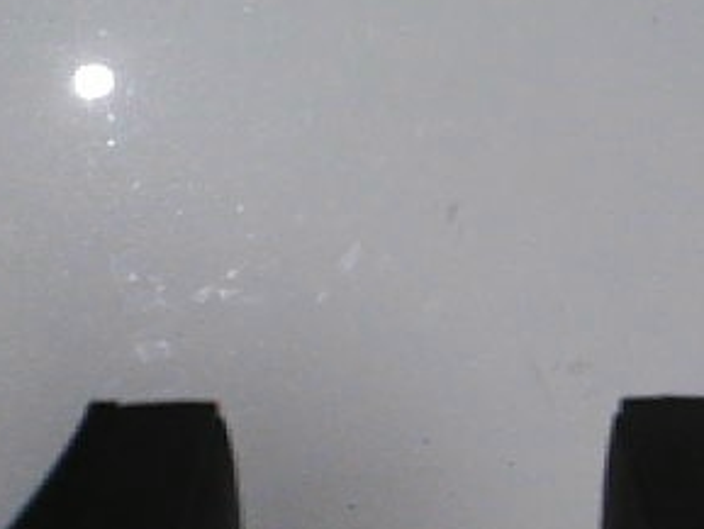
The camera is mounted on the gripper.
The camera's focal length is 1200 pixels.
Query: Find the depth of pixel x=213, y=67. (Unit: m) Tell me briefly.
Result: The estimated depth of pixel x=213, y=67 from the camera is 0.401 m.
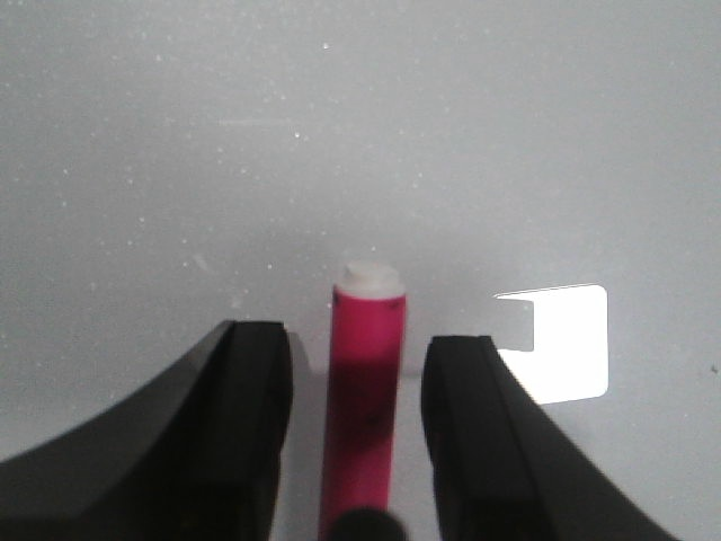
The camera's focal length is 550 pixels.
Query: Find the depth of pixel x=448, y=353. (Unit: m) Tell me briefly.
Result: The estimated depth of pixel x=448, y=353 from the camera is 0.107 m.
